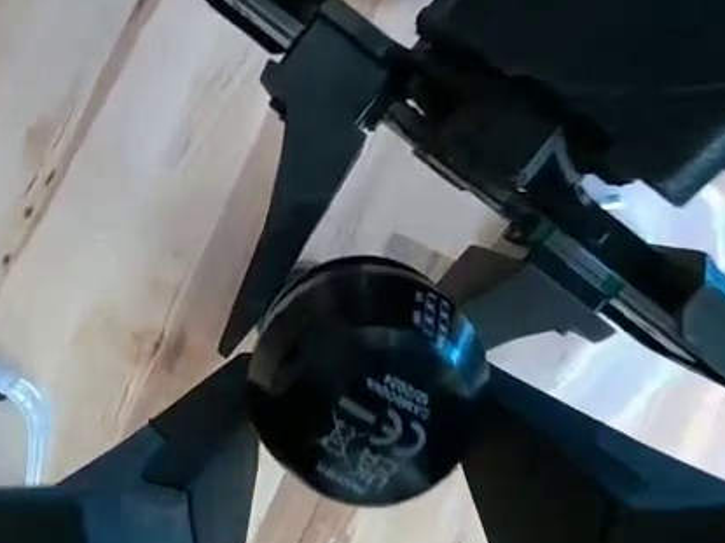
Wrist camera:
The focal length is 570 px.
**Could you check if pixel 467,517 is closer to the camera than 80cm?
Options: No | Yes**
Yes

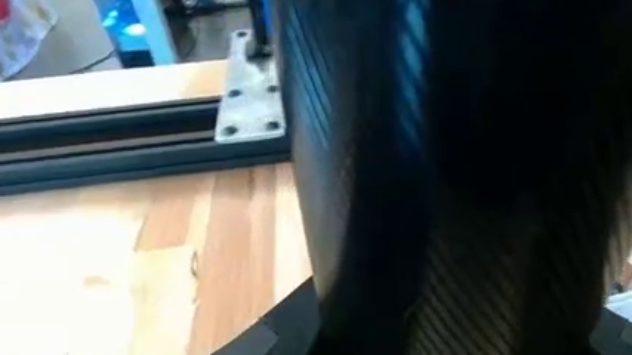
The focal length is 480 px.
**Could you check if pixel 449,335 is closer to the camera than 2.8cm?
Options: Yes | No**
No

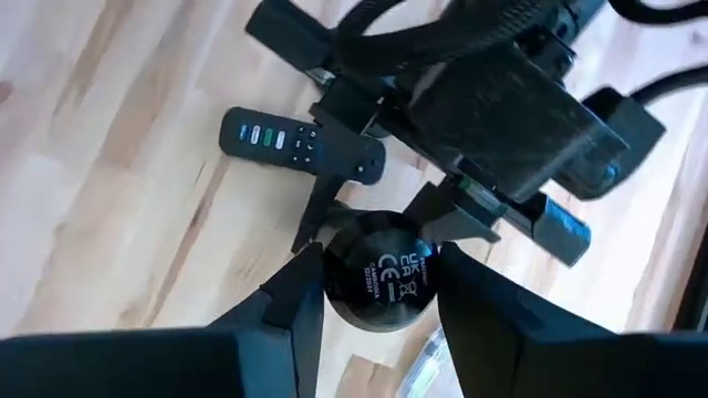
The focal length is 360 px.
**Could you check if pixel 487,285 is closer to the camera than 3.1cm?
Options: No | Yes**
No

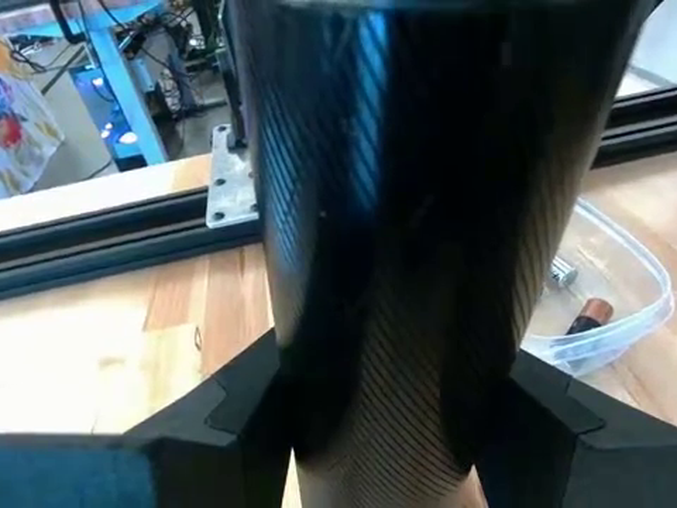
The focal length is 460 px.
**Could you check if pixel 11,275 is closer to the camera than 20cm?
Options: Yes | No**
No

